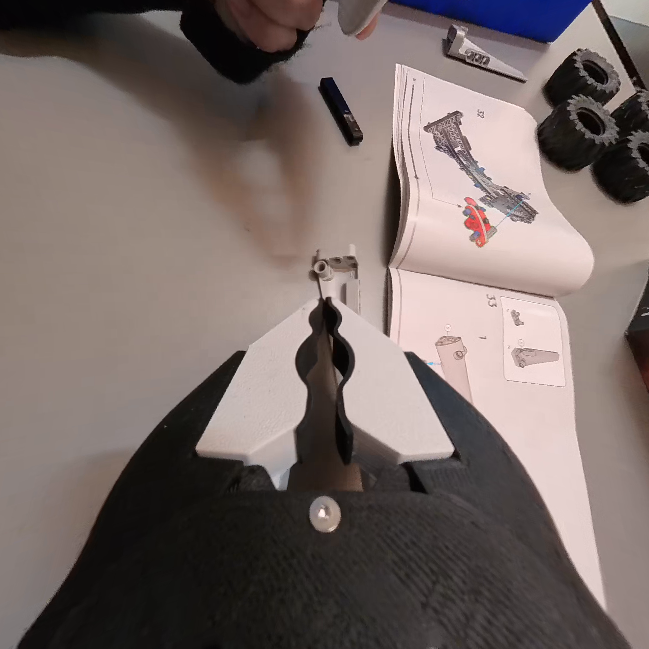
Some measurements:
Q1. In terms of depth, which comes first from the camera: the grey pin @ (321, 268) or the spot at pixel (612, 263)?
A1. grey pin @ (321, 268)

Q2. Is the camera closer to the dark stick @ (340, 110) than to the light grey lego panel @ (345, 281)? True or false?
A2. False.

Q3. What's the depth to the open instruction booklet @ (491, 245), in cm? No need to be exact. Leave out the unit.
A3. 16

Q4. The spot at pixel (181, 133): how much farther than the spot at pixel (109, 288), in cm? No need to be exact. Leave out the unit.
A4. 3

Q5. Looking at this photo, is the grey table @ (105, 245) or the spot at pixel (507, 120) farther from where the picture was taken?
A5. spot at pixel (507, 120)

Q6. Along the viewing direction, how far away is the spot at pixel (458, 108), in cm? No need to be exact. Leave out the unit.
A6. 22

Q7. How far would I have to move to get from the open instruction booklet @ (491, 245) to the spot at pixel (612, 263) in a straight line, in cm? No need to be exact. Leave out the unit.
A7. 14

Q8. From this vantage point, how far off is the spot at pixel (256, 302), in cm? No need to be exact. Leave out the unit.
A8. 15

